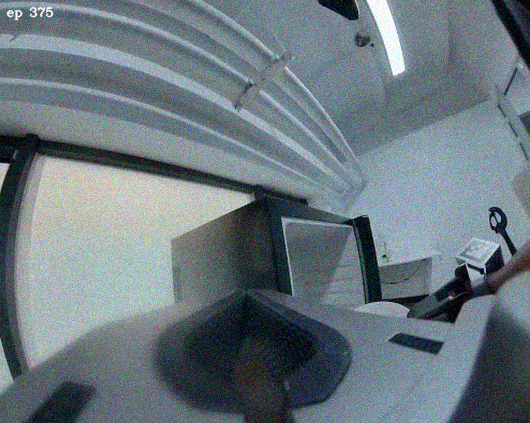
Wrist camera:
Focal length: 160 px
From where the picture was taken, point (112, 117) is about 18.4 inches away.
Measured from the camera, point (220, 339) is 3.0 inches away.
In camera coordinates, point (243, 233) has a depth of 7.7 inches.
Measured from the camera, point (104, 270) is 20.7 inches away.
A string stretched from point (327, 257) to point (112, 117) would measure 40.5 inches.
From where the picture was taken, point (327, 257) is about 19.4 inches away.
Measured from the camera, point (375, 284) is 16.4 inches away.
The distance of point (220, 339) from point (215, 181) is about 47.2 inches.
